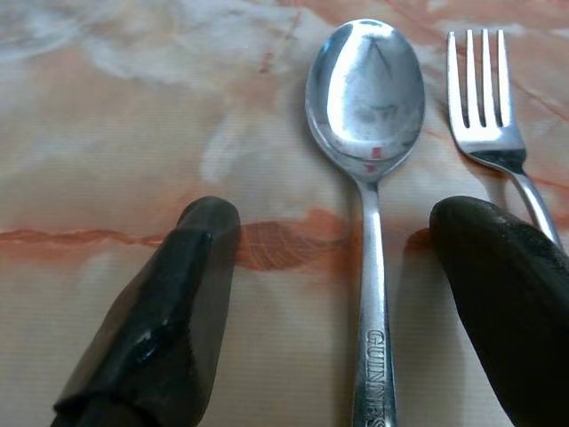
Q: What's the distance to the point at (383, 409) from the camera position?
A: roughly 79 millimeters
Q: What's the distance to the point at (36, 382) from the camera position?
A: roughly 86 millimeters
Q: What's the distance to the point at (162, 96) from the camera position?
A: roughly 133 millimeters
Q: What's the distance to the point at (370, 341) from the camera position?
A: roughly 87 millimeters
